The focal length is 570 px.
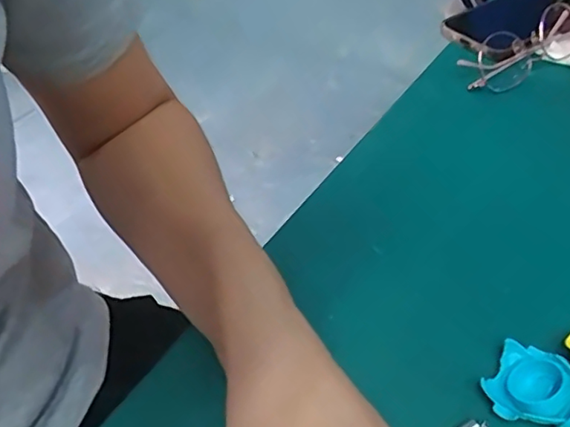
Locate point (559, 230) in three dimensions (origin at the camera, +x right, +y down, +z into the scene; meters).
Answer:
(0.177, 0.011, 0.351)

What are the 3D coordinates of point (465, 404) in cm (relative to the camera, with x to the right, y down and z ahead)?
(8.5, 9.0, 25.9)

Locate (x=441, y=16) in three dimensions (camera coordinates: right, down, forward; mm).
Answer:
(554, -693, 1965)

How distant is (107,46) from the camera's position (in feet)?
0.937

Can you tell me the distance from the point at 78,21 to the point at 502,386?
256 millimetres

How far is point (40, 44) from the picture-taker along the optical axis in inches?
10.23

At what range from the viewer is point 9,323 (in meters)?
0.310

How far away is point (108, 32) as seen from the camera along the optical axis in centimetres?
28.3

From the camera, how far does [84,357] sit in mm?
356

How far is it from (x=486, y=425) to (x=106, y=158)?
0.248 m

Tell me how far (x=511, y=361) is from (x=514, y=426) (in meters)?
0.031

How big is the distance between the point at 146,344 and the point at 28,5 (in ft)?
0.807

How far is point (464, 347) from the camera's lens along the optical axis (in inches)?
11.64

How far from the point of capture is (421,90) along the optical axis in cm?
44.4

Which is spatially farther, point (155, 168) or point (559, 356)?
point (155, 168)

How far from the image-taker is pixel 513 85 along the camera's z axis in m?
0.437

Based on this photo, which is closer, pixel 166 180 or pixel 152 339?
pixel 166 180

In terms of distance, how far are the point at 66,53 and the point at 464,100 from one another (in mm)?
296

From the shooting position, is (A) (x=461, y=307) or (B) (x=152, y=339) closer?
(A) (x=461, y=307)

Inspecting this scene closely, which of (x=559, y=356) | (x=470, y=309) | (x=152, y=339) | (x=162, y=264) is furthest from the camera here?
(x=152, y=339)

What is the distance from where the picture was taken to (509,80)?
43.5cm

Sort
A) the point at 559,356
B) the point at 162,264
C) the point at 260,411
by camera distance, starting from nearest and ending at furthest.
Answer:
the point at 260,411
the point at 559,356
the point at 162,264
